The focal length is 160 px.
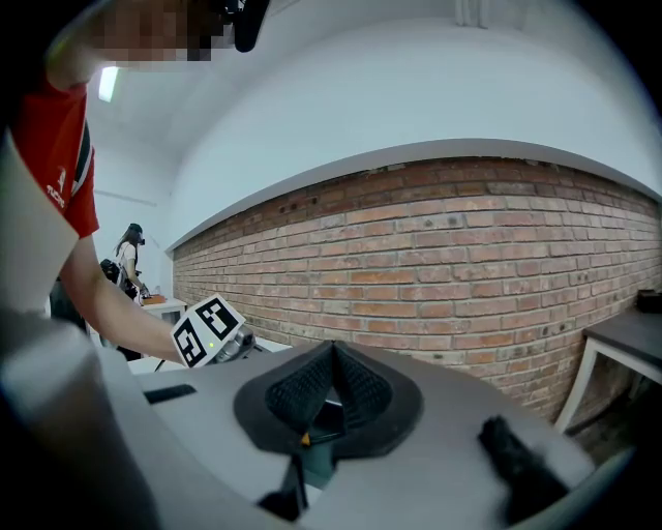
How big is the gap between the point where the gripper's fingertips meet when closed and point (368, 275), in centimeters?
48.2

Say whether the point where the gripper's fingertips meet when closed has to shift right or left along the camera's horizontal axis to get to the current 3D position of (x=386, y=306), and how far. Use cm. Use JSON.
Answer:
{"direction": "right", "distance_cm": 20.0}

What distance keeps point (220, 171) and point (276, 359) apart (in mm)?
1319

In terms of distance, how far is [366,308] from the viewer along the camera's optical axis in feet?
1.849

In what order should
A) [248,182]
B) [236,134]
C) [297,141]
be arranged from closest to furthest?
1. [297,141]
2. [248,182]
3. [236,134]

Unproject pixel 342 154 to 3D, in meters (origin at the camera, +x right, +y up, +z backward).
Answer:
(0.037, 0.388, -0.481)

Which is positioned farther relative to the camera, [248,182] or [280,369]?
[248,182]

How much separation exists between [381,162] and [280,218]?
1.773ft

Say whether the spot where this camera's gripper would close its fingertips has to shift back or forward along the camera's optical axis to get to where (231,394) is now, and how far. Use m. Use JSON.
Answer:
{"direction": "back", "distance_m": 0.070}

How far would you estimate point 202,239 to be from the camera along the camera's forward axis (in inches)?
47.61

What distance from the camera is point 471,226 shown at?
0.420m

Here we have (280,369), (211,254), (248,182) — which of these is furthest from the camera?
(211,254)

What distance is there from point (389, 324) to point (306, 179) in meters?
0.655

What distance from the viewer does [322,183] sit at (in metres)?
0.673

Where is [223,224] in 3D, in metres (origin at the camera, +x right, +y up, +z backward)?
(-0.823, 0.314, -1.033)

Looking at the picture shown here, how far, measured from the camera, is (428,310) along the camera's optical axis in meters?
0.472

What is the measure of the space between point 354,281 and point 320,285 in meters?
0.151

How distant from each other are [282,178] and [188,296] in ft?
5.670

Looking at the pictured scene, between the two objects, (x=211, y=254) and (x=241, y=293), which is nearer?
(x=241, y=293)

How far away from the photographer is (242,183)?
0.725m

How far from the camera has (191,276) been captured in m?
1.309

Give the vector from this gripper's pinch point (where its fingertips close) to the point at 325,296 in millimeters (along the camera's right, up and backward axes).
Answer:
(-22, -77, -533)

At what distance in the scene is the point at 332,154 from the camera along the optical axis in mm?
499

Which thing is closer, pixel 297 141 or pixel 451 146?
pixel 451 146

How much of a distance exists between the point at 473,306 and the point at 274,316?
0.853m

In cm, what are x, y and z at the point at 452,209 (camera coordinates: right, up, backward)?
(41.7, 19.3, -44.8)

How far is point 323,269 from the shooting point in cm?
64.9
